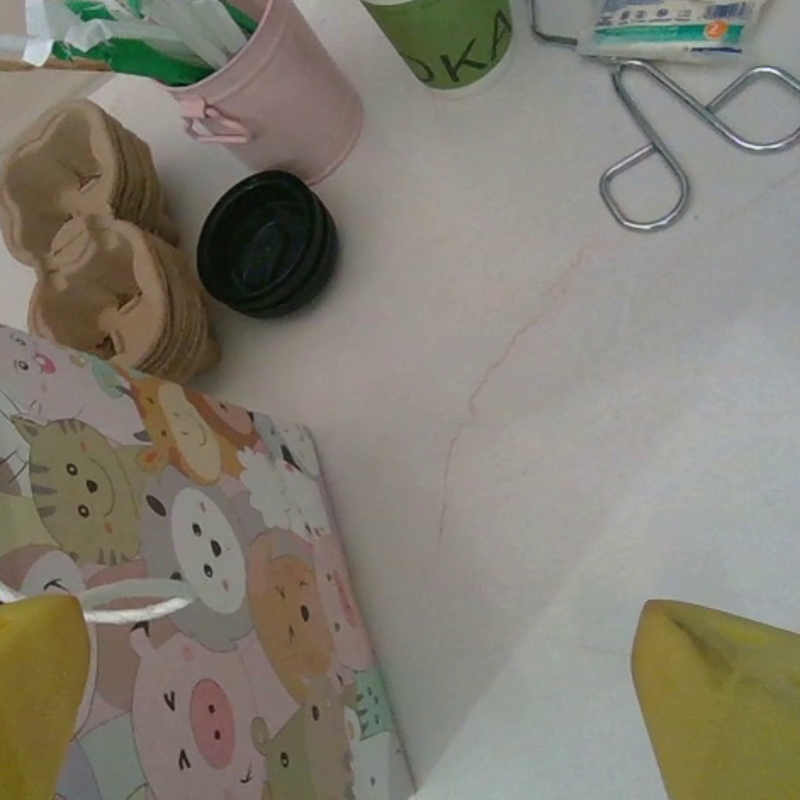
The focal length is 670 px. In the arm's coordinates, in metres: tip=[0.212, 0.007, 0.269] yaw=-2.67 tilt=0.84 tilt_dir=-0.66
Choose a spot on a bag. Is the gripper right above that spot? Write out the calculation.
Bag: pixel (67, 473)
Where the gripper would land: (588, 598)
Error right in the image ≈ -0.135 m
Error up in the image ≈ 0.040 m
Image right, in the arm's axes = (cos(yaw), sin(yaw)) = (cos(-2.67), sin(-2.67)) = (-0.891, -0.454)
Image up, in the arm's axes = (-sin(yaw), cos(yaw)) = (0.454, -0.891)
Move = error right × image right + error up × image up = -0.135 × (-0.891, -0.454) + 0.040 × (0.454, -0.891) = (0.138, 0.026) m
Target = tip + move = (0.212, 0.007) + (0.138, 0.026) = (0.350, 0.033) m
Length of the move = √(0.138² + 0.026²) = 0.140 m
Lined up (within 0.02 m)? 0.140 ≥ 0.02, so no
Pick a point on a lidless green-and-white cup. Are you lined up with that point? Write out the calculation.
Lidless green-and-white cup: pixel (450, 31)
Where the gripper would land: (588, 598)
Error right in the image ≈ -0.039 m
Error up in the image ≈ 0.296 m
Image right, in the arm's axes = (cos(yaw), sin(yaw)) = (cos(-2.67), sin(-2.67)) = (-0.891, -0.454)
Image up, in the arm's axes = (-sin(yaw), cos(yaw)) = (0.454, -0.891)
Move = error right × image right + error up × image up = -0.039 × (-0.891, -0.454) + 0.296 × (0.454, -0.891) = (0.169, -0.246) m
Target = tip + move = (0.212, 0.007) + (0.169, -0.246) = (0.381, -0.239) m
Length of the move = √(0.169² + (-0.246)²) = 0.298 m
Lined up (within 0.02 m)? 0.298 ≥ 0.02, so no
